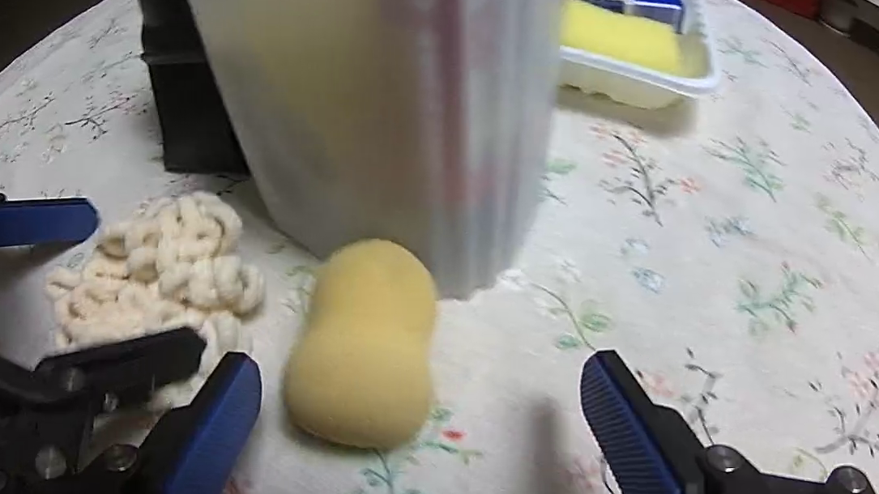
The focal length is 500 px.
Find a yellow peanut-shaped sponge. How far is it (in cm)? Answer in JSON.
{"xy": [364, 354], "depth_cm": 11.5}
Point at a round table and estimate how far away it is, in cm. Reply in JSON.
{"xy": [781, 232], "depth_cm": 17.5}
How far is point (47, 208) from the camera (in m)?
0.165
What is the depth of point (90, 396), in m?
0.098
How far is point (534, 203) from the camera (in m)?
0.176
